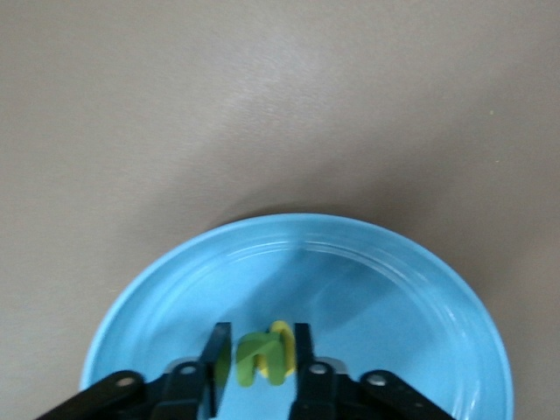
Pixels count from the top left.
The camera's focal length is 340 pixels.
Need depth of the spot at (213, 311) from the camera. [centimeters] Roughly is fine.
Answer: About 16 centimeters.
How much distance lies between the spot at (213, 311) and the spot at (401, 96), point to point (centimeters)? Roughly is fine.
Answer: Estimated: 13 centimeters.
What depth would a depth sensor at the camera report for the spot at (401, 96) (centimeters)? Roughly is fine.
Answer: Maybe 16 centimeters.
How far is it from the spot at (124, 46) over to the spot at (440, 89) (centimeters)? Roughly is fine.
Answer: It's about 15 centimeters.
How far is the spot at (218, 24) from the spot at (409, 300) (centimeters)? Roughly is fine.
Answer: It comes to 15 centimeters.
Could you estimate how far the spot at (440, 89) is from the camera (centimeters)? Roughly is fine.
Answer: Its depth is about 16 centimeters.
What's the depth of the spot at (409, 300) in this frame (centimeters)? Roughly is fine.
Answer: Roughly 16 centimeters from the viewpoint.
